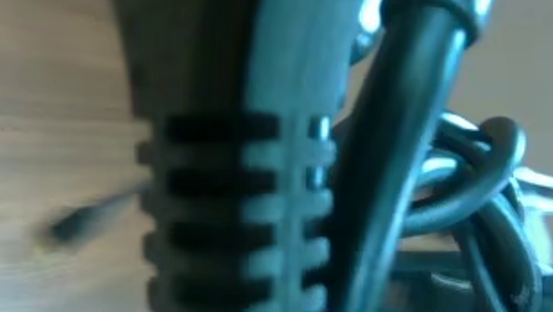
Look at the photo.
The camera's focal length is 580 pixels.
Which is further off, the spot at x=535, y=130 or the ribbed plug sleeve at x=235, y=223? The spot at x=535, y=130
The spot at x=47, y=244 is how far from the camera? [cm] Around 43.0 centimeters
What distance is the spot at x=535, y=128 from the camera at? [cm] Around 73.2 centimeters
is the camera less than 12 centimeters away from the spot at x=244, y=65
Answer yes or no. Yes
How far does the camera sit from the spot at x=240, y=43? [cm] Around 5.0 centimeters
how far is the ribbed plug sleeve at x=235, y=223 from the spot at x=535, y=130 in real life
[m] Around 0.754 meters
